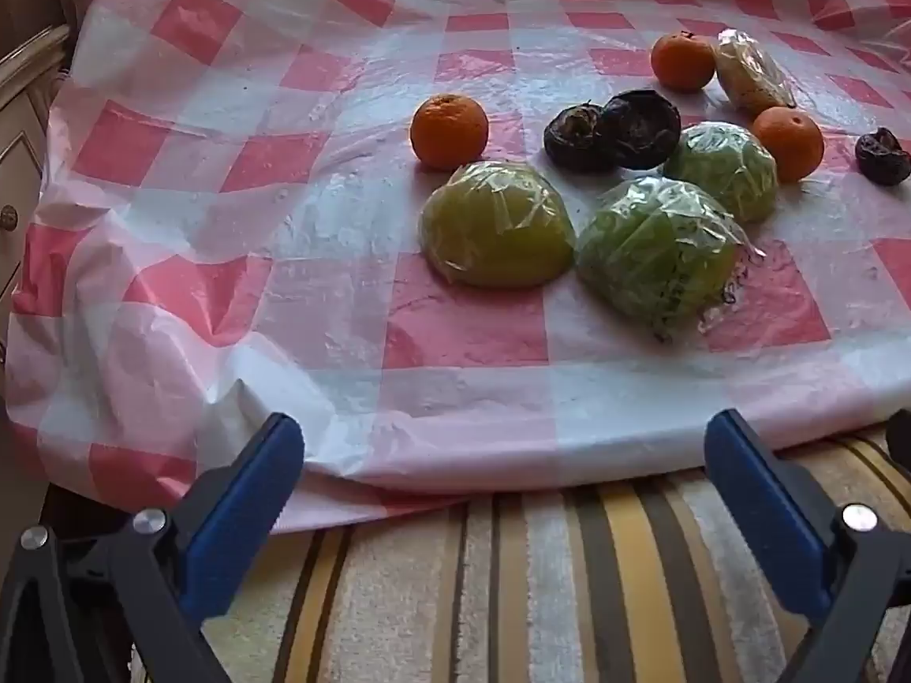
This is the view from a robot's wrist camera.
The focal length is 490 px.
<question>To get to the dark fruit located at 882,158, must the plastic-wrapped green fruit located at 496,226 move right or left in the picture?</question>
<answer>right</answer>
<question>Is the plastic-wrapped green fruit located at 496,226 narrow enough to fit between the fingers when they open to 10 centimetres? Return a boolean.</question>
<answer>True</answer>
